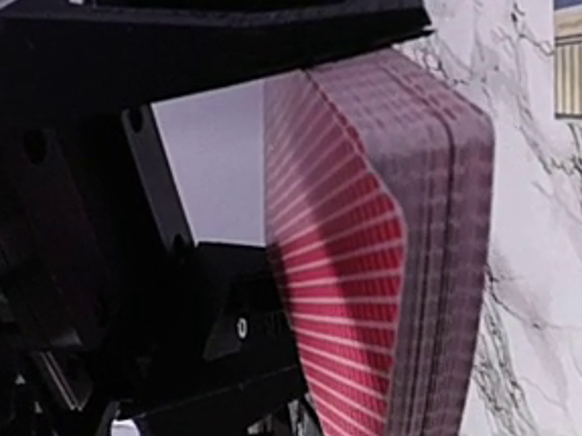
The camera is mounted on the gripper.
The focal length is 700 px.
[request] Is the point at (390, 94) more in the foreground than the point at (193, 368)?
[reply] Yes.
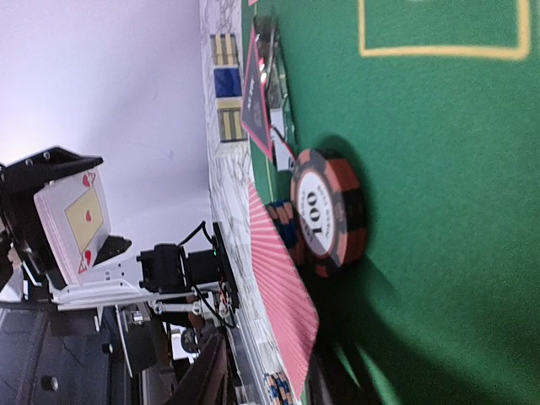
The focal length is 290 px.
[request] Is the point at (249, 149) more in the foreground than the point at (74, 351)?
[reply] Yes.
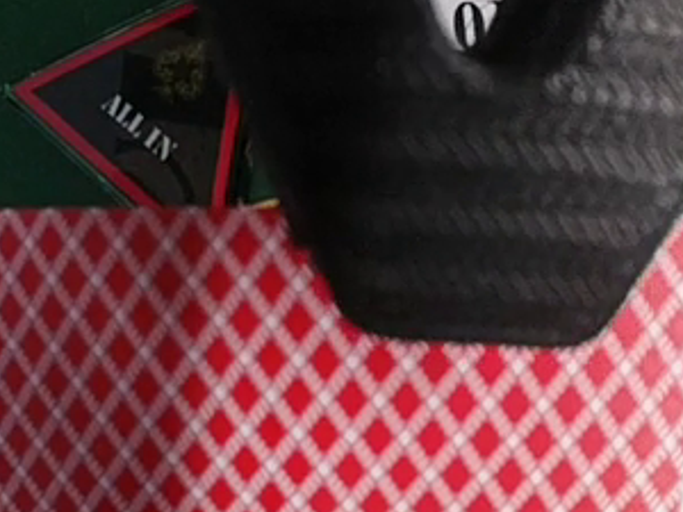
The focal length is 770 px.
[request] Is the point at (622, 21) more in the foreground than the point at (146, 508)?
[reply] Yes.
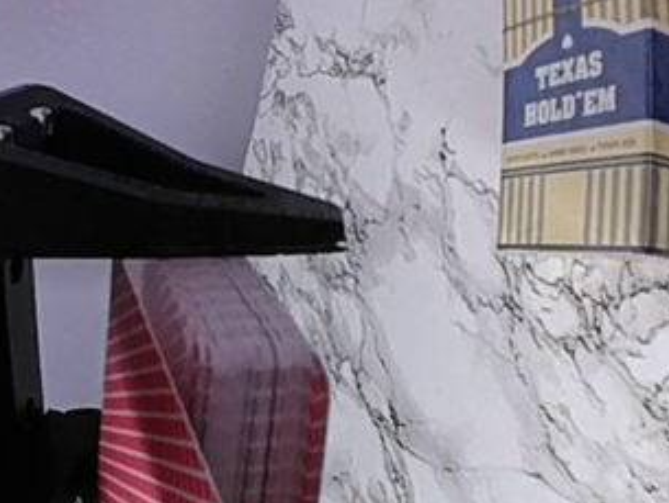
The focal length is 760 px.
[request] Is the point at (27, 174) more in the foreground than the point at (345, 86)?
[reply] Yes.
